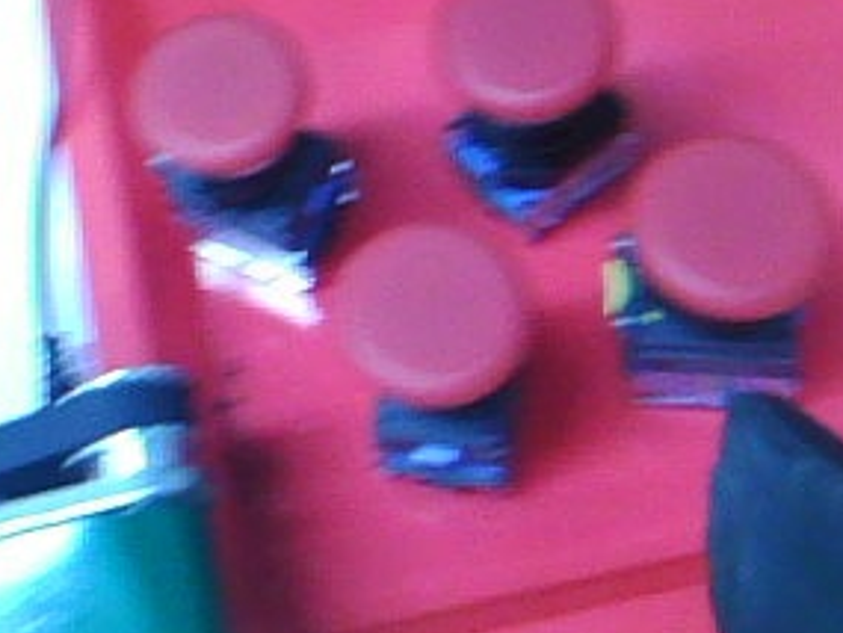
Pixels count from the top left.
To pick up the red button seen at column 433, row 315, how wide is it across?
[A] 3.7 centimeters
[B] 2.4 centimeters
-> [A] 3.7 centimeters
